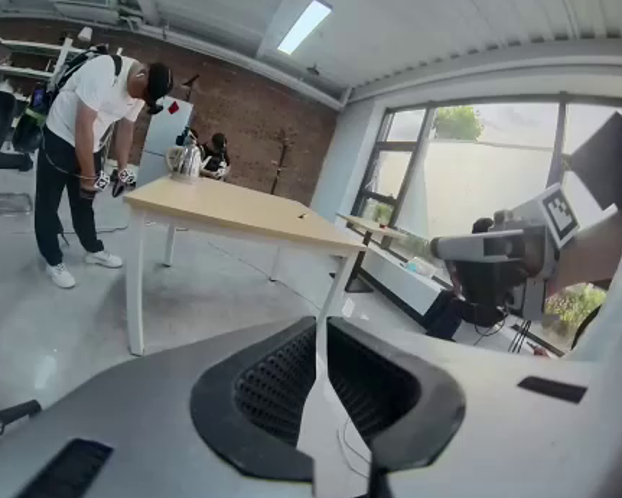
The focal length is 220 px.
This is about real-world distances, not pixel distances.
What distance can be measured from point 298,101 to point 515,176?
338.3 cm

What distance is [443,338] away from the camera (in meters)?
1.313

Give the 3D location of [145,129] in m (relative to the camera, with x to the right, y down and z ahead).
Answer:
(-2.480, -1.677, 2.463)

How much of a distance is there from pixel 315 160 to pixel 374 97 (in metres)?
1.540

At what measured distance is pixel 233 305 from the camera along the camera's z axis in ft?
4.571

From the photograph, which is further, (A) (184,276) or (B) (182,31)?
(B) (182,31)

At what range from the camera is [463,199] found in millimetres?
1879

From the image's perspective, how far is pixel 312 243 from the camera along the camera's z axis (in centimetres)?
85.6

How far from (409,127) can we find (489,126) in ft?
3.943

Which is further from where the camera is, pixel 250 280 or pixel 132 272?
pixel 250 280

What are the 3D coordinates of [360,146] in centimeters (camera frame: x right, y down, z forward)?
(75.7, -156.2, 304.9)

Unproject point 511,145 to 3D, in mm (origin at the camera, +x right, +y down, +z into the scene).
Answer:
(1860, -893, 1418)

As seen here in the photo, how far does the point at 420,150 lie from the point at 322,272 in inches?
75.11

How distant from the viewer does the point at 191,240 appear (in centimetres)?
199.7

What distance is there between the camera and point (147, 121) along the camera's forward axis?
2428 mm

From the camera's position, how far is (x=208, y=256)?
185.0 centimetres

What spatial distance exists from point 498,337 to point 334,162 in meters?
3.378

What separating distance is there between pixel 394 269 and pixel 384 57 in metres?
2.602

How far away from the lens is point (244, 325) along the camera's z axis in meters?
1.266

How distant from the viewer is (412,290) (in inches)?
79.67

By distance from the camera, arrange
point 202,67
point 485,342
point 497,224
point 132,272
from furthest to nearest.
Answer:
point 202,67
point 485,342
point 132,272
point 497,224

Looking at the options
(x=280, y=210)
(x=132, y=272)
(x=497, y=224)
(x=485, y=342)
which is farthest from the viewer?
(x=485, y=342)

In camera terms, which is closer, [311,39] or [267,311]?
[267,311]
